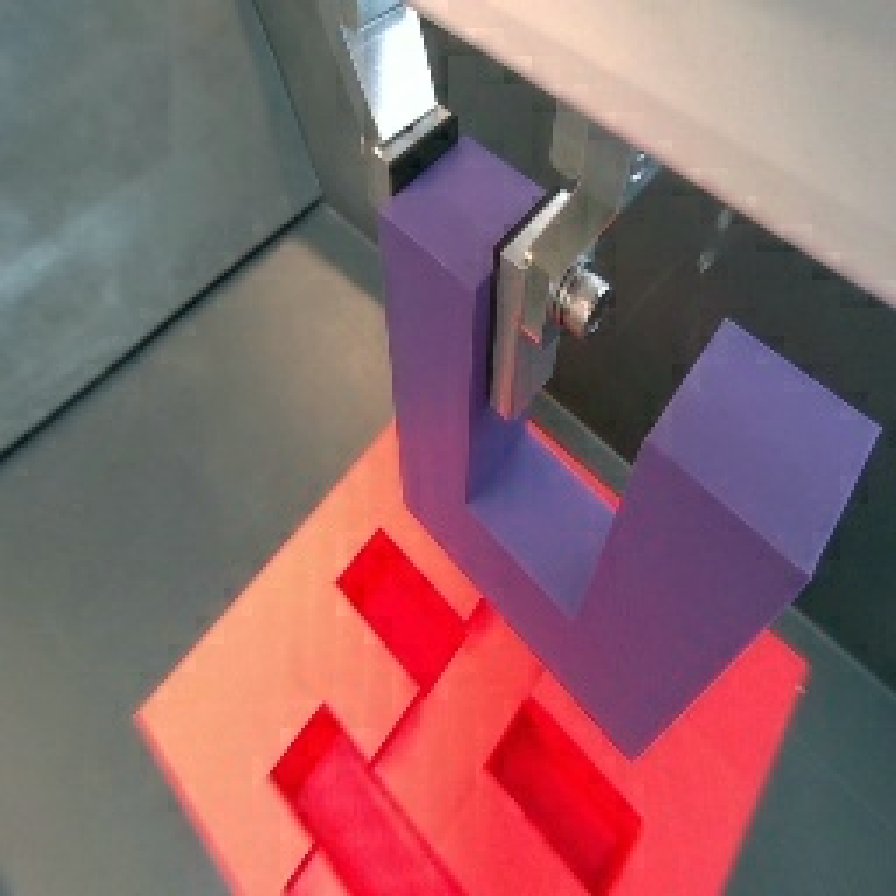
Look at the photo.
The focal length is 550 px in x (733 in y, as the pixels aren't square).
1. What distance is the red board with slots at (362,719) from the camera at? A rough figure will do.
Roughly 256 mm from the viewpoint.
